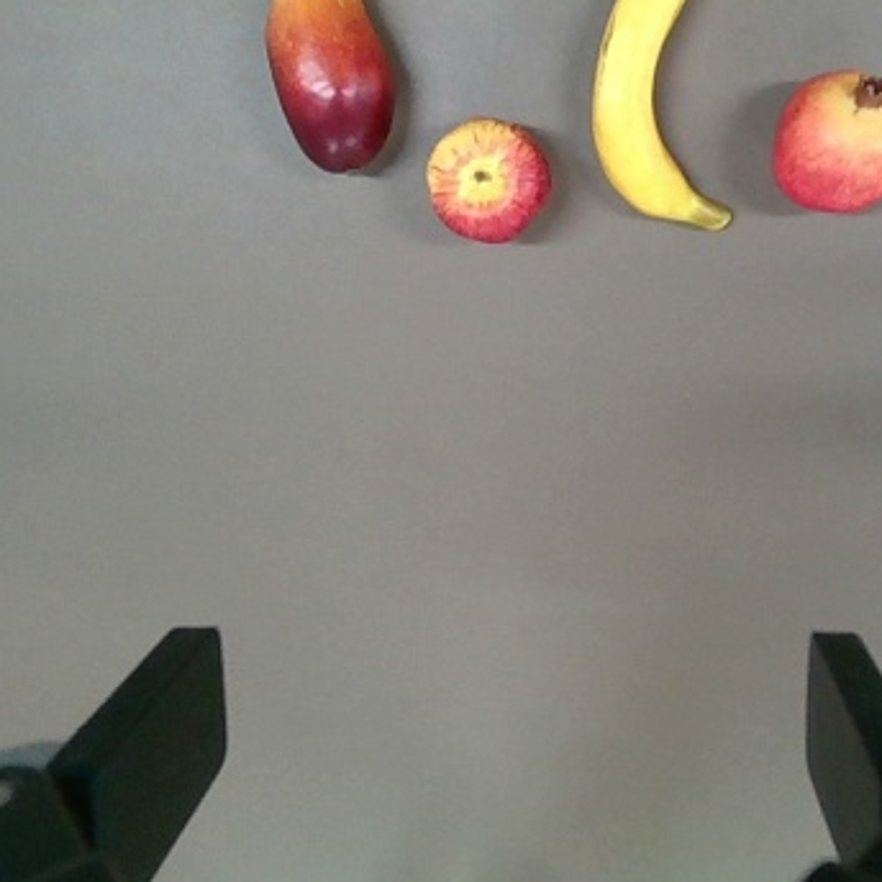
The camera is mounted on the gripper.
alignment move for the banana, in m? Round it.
0.05 meters to the right / 0.11 meters up
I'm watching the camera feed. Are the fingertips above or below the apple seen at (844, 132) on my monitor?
below
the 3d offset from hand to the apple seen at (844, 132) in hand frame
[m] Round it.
0.15 meters to the right / 0.12 meters up / 0.38 meters forward
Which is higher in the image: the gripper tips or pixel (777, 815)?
the gripper tips
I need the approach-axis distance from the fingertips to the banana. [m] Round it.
0.42 meters
